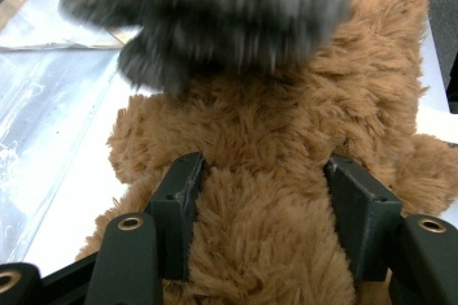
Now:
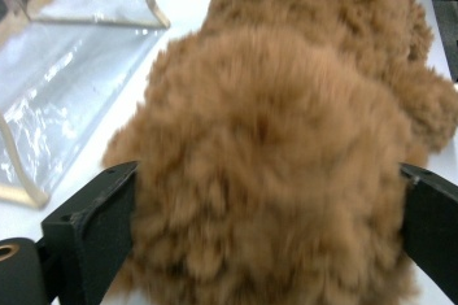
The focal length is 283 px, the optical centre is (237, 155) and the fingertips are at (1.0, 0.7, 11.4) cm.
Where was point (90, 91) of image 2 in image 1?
[53, 134]
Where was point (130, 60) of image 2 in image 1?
[94, 91]
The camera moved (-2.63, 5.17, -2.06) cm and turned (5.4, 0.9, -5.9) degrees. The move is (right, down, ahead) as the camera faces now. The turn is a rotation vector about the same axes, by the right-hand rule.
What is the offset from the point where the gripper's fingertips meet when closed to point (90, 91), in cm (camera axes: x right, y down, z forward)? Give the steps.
Same point in image 1: (53, 134)
Lens distortion: small
Corrected for the turn = (53, 134) rotated by (-5.4, -0.9, 5.9) degrees = (49, 141)
Parallax in y = 141 - 91 = 50 px
Pixels from centre = 141 - 155 = -14 px
Depth = (focal length · move down - pixels from centre · move ahead) / parallax = (283 · 5.17 - (-14) · (-2.06)) / 50 = (1463.11 - 28.84) / 50 = 1434.27 / 50 = 28.7 cm
Right of the camera ≈ -15.1 cm
Down from the camera ≈ -6.6 cm
From the fingertips = (right, down, depth) - fingertips = (-15.1, -6.6, 28.7) - (1.0, 0.7, 11.4) = (-16.1, -7.3, 17.3) cm
Is that point where the fingertips would close? no
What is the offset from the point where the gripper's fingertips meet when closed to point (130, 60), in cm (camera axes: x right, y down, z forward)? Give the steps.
Same point in image 1: (94, 91)
Lens distortion: small
Corrected for the turn = (94, 91) rotated by (-5.4, -0.9, 5.9) degrees = (97, 104)
Parallax in y = 104 - 60 = 44 px
Pixels from centre = 104 - 155 = -51 px
Depth = (focal length · move down - pixels from centre · move ahead) / parallax = (283 · 5.17 - (-51) · (-2.06)) / 44 = (1463.11 - 105.06) / 44 = 1358.05 / 44 = 30.9 cm
Right of the camera ≈ -11.8 cm
Down from the camera ≈ -10.5 cm
From the fingertips = (right, down, depth) - fingertips = (-11.8, -10.5, 30.9) - (1.0, 0.7, 11.4) = (-12.8, -11.2, 19.5) cm
Is that point where the fingertips would close? no
